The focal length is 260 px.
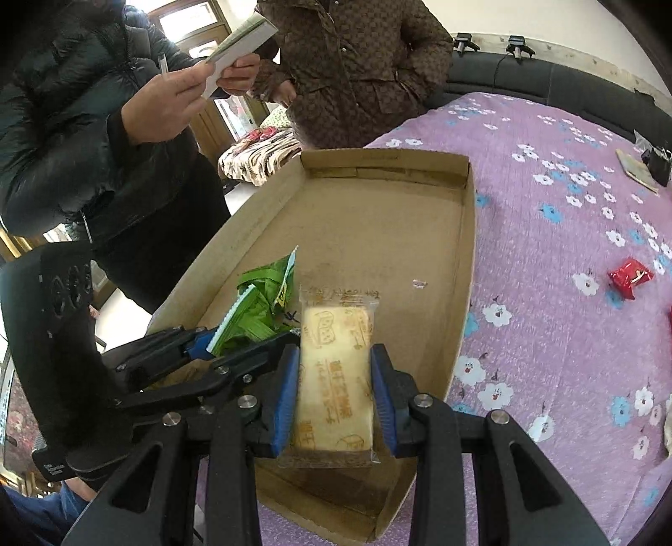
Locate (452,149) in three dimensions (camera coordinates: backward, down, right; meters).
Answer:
(-0.288, -0.182, 0.159)

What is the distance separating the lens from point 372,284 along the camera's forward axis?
189 millimetres

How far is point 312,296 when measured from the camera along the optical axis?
0.14m

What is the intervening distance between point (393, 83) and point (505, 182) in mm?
418

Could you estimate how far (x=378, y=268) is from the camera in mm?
197

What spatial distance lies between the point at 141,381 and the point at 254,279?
105 millimetres

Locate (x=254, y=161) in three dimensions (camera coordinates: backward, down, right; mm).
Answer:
(-1757, -943, -623)

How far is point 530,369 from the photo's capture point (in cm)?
11.9

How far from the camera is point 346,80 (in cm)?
43.5

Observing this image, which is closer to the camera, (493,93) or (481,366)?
(481,366)

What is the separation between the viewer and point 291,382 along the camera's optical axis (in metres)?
0.10

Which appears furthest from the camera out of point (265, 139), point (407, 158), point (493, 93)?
point (265, 139)

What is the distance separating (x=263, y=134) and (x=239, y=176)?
440 mm

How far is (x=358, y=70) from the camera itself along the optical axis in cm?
41.9

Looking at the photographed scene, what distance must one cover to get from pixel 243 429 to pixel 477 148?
1.258 ft

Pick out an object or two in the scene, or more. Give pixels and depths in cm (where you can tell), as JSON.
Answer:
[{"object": "pale yellow wafer bar", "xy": [336, 373], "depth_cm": 11.3}, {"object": "purple flowered cover", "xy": [558, 318]}, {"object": "shallow cardboard box", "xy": [470, 234]}]

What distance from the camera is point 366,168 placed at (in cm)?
27.1

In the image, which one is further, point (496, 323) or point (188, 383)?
point (496, 323)
